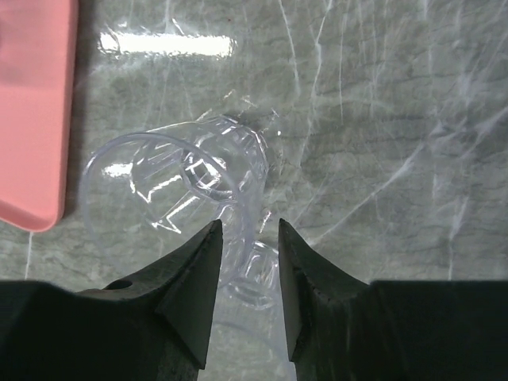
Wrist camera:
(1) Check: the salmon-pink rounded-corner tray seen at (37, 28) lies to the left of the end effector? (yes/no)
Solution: yes
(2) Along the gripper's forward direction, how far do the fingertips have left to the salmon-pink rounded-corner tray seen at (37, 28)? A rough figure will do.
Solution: 5 in
